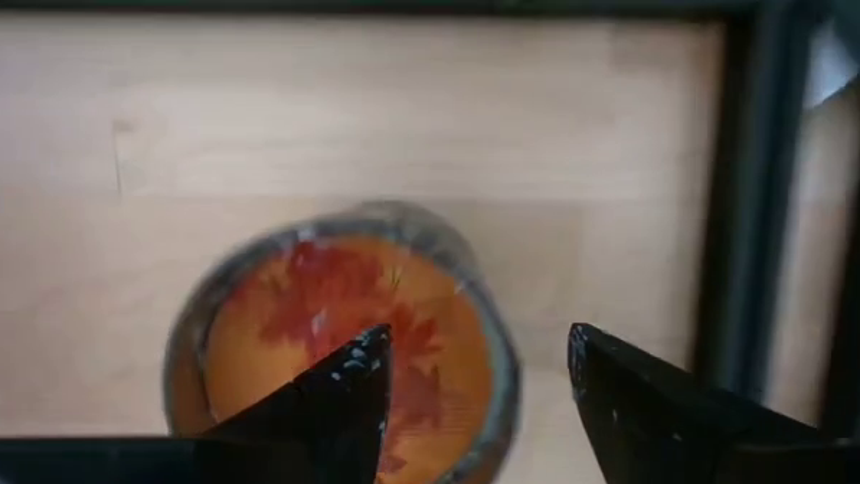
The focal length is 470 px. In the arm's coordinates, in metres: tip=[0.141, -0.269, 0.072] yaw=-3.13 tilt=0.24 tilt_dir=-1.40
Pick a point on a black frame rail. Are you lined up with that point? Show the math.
Black frame rail: at (768, 23)
Spot straight below the gripper: (476, 331)
Error right in the image ≈ 0.100 m
Error up in the image ≈ 0.093 m
Image right, in the arm's axes = (cos(yaw), sin(yaw)) = (cos(-3.13), sin(-3.13)) = (-1.000, -0.012)
Image up, in the arm's axes = (-sin(yaw), cos(yaw)) = (0.012, -1.000)
Move = error right × image right + error up × image up = 0.100 × (-1.000, -0.012) + 0.093 × (0.012, -1.000) = (-0.099, -0.094) m
New position = tip + move = (0.141, -0.269) + (-0.099, -0.094) = (0.042, -0.363) m
Distance to move = √((-0.099)² + (-0.094)²) = 0.137 m
Lined up (within 0.02 m)? 0.137 ≥ 0.02, so no
